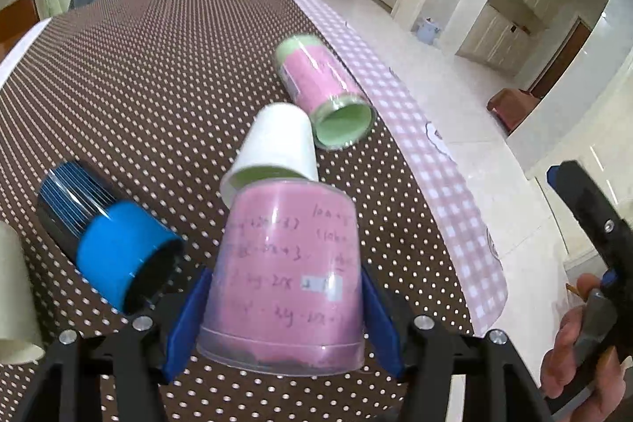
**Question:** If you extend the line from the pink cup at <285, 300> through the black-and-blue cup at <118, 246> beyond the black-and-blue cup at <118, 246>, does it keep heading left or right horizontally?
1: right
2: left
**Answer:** 2

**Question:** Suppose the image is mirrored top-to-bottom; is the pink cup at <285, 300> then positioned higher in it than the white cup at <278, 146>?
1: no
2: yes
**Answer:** 2

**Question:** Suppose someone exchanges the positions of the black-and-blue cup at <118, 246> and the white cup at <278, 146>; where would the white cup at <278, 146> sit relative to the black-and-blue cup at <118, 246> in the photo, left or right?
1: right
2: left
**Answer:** 2

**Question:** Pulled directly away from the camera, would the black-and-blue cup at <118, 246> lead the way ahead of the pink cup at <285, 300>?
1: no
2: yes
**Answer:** 2

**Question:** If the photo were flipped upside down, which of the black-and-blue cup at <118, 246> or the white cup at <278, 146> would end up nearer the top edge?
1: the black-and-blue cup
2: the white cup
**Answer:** 1

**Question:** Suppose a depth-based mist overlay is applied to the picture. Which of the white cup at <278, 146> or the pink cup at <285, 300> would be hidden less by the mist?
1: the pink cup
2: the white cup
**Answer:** 1

